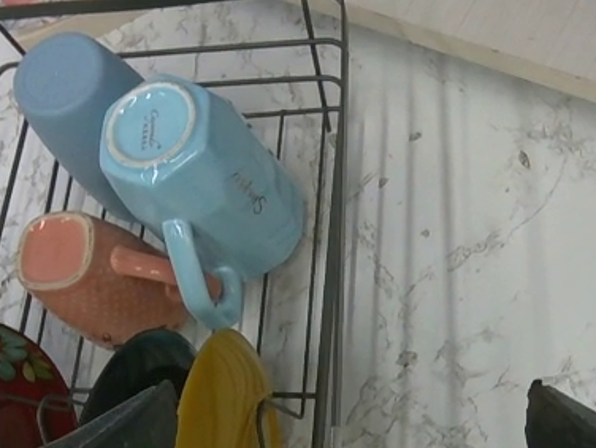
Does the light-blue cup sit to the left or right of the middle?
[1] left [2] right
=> 1
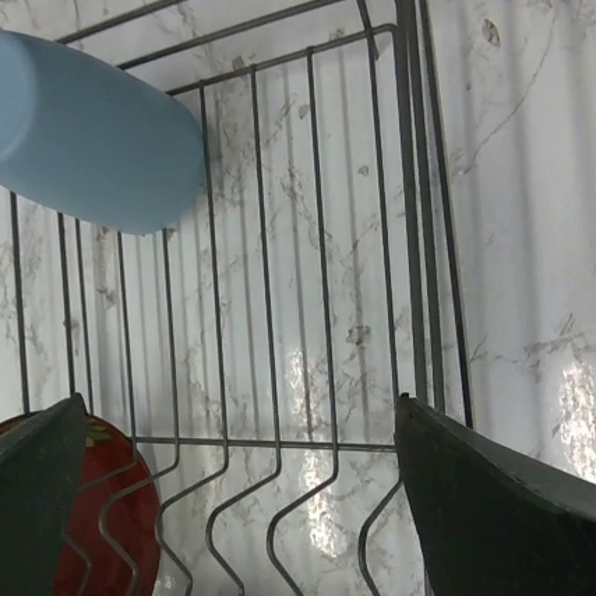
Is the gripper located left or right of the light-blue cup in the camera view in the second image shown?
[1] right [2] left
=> 1
